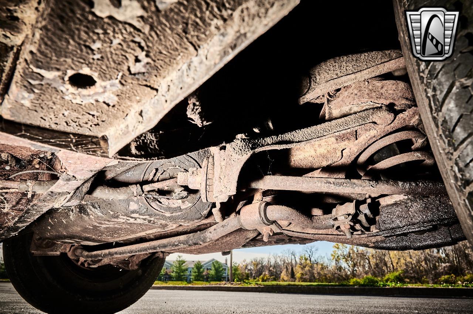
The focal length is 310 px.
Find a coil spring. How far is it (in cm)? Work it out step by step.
Location: (396, 158)
Edges: (356, 164), (425, 139)
Size in pixels = sqrt((425 - 356)^2 + (164 - 139)^2) = 73 px
Actual size: about 12.5 cm
Depth = focal length * actual size / size in pixels = 310 * 12.5 / 73 = 53.1 cm
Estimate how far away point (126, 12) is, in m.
0.26
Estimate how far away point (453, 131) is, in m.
0.30
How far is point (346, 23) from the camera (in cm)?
43.9
